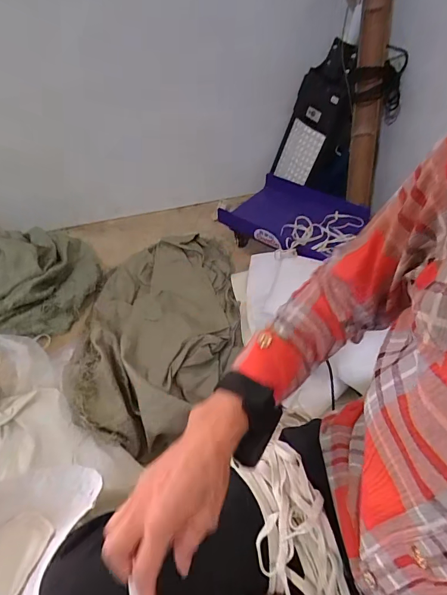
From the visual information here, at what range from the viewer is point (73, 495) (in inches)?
19.59

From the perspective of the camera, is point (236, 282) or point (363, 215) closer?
point (236, 282)

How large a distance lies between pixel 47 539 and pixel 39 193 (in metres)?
1.408

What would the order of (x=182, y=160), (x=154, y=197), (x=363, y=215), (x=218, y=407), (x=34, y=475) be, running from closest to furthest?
1. (x=218, y=407)
2. (x=34, y=475)
3. (x=363, y=215)
4. (x=182, y=160)
5. (x=154, y=197)

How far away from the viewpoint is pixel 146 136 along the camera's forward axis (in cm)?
121.2

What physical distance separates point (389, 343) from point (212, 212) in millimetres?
1274

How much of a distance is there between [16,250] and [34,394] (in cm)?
43.3

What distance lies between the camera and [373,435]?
259 millimetres

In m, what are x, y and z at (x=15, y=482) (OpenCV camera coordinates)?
(-0.260, 0.231, 0.477)

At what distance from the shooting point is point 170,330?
0.991m

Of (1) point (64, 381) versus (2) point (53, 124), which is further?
(2) point (53, 124)

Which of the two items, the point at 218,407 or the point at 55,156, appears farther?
the point at 55,156

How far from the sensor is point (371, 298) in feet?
1.090

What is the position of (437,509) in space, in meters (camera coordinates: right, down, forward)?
(0.118, 0.116, 0.210)

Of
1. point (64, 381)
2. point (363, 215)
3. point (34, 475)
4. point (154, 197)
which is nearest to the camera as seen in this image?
point (34, 475)

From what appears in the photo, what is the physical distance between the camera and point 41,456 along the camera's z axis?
76.1 centimetres

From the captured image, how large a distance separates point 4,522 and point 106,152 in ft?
3.750

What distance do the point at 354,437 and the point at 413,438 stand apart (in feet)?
0.586

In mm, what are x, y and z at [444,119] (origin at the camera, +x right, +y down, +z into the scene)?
(786, -635, 1362)

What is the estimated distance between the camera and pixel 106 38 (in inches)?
25.27

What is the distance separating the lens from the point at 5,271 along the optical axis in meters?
1.053

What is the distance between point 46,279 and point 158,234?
0.473 meters

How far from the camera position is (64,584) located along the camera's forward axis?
0.349m
